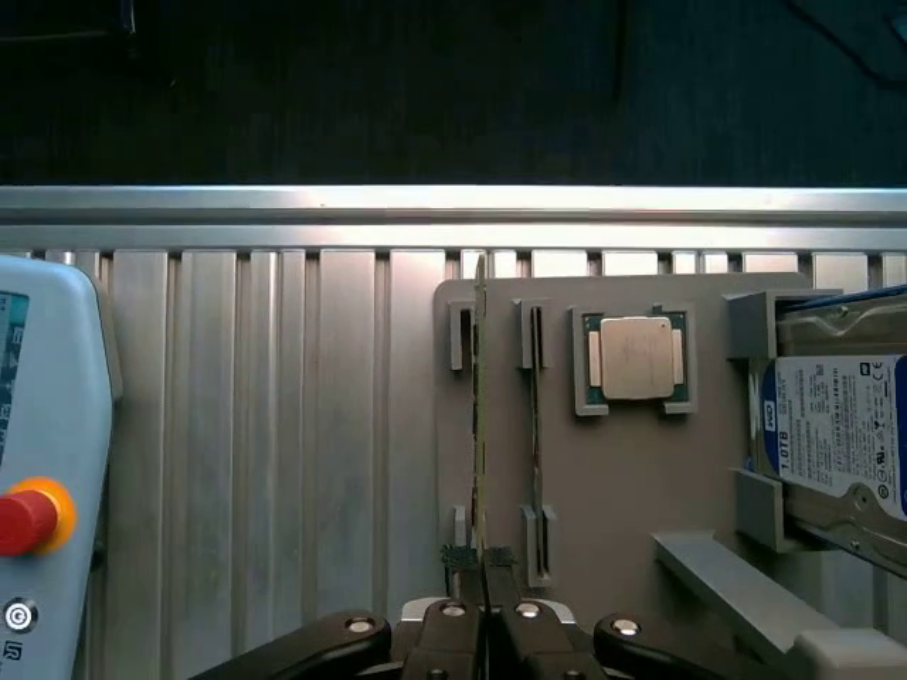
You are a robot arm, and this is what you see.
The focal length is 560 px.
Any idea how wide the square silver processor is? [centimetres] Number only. 3.8
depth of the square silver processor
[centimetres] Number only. 29.0
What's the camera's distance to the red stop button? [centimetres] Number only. 25.3
